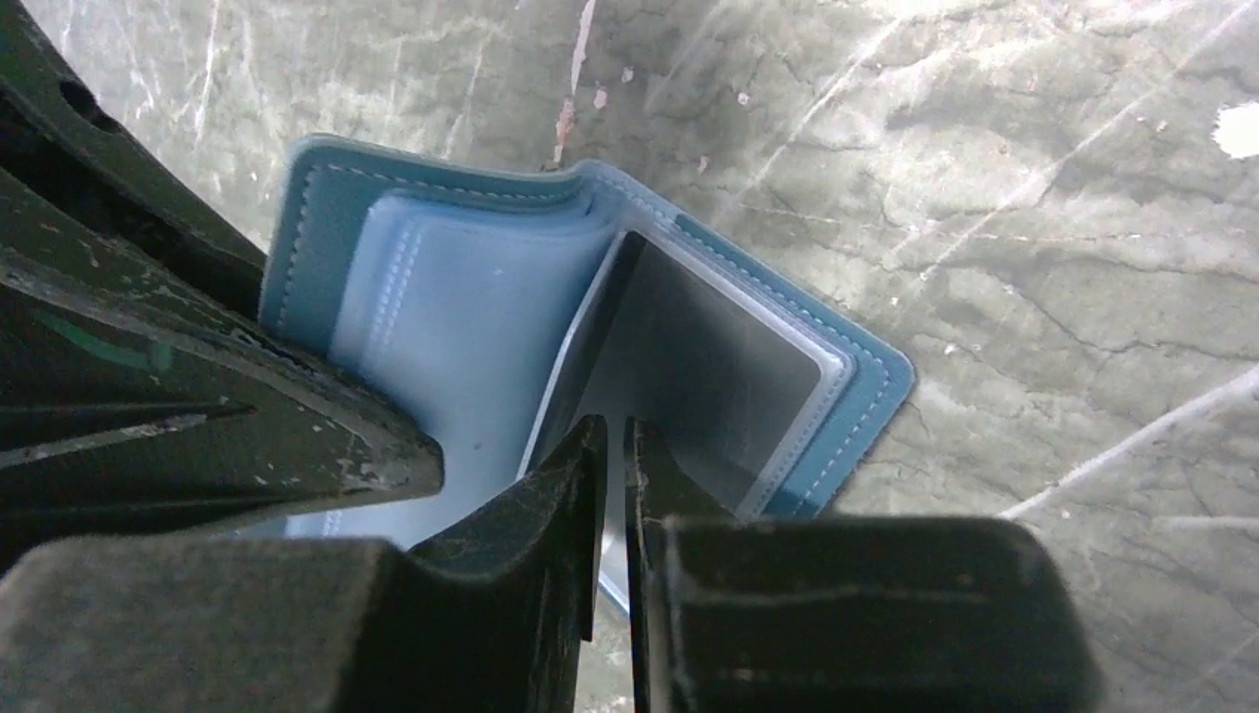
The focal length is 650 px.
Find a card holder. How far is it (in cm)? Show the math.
Position in the image: (530, 300)
Endpoints: (271, 332), (906, 392)
Size in the image = √((906 − 271)² + (392 − 332)²) = 638 px
Real size ≈ 11.2 cm
Depth = focal length × real size / size in the image = 650 × 11.2 / 638 = 11.4 cm
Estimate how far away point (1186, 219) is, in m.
0.091
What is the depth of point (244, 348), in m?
0.098
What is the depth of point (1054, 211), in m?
0.100
